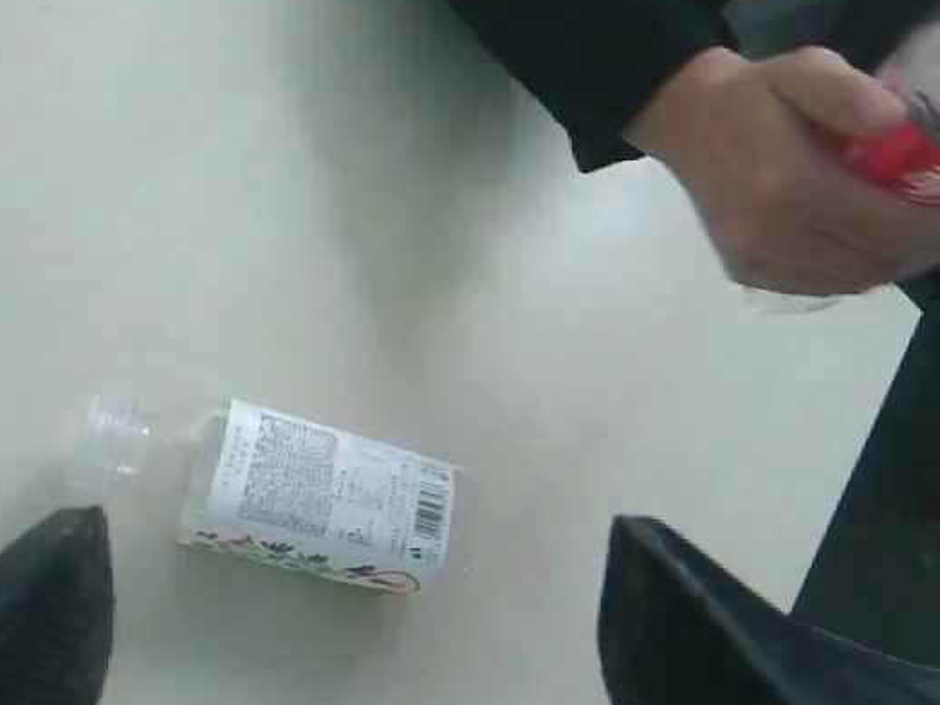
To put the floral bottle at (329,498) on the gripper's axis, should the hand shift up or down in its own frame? down
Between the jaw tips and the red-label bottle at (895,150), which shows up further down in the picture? The jaw tips.
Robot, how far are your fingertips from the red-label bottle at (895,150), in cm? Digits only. 25.7
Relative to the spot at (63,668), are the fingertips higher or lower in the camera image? Higher.
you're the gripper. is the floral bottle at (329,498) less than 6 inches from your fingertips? No.
